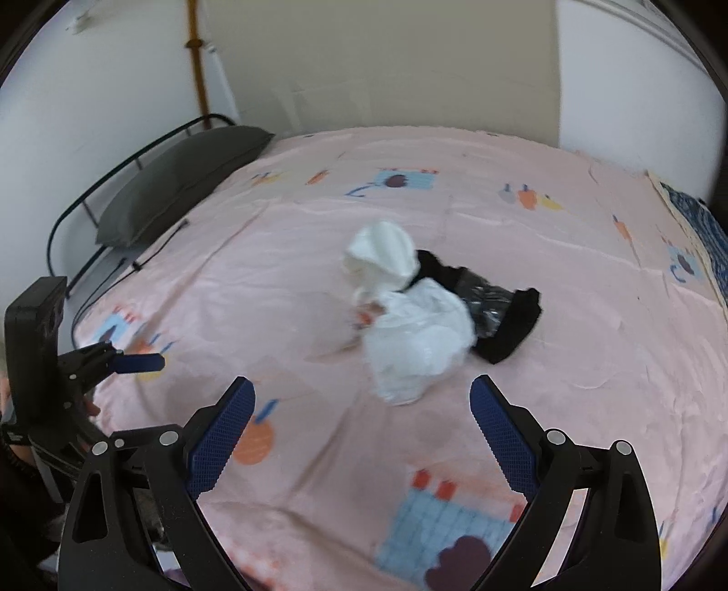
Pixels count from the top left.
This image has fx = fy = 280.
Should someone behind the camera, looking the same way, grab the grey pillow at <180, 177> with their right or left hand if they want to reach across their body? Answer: Right
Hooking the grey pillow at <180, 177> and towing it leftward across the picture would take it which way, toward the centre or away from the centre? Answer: Away from the centre
